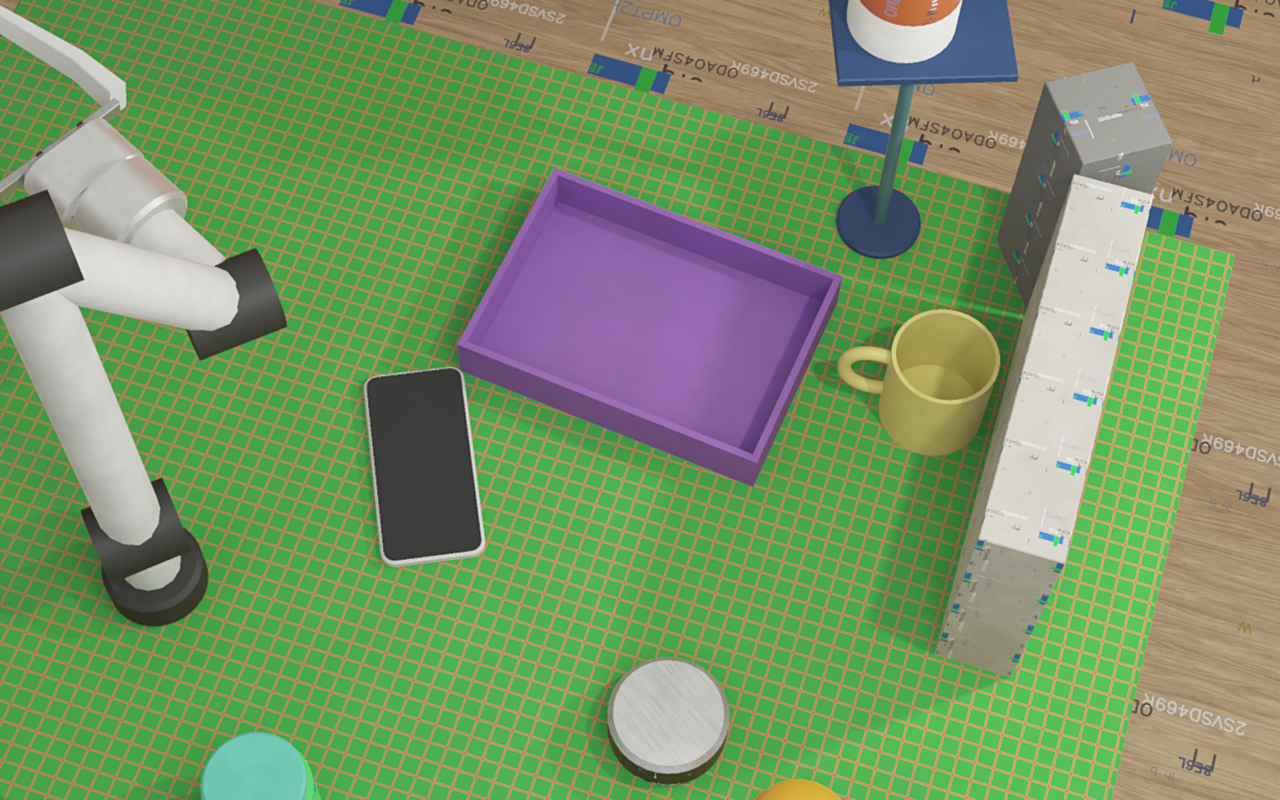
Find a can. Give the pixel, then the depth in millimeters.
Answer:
(667, 721), 1513 millimeters

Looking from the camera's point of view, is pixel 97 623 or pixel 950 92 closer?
pixel 97 623

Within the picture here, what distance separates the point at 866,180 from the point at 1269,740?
3.658 feet

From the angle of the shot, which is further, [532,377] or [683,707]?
[532,377]

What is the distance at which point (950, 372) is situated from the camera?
1.682 m

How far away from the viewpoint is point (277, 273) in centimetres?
171.6

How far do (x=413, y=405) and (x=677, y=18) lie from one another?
1486mm

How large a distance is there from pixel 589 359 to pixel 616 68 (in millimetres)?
1366

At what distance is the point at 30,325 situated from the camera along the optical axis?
1.247 meters

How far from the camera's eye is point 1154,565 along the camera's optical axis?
1.614m

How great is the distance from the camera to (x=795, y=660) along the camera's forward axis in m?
1.573

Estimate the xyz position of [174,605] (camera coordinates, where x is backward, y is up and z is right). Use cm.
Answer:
(-155.1, -14.6, -33.0)

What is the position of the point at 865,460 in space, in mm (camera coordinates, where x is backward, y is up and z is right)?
(-1650, -46, 170)

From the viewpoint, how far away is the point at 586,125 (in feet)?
5.866

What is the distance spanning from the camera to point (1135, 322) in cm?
171.1

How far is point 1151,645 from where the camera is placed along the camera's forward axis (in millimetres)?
2601

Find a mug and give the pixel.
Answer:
[937, 371]

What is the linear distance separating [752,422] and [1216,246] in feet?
4.587

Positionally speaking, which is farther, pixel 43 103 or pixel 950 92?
pixel 950 92
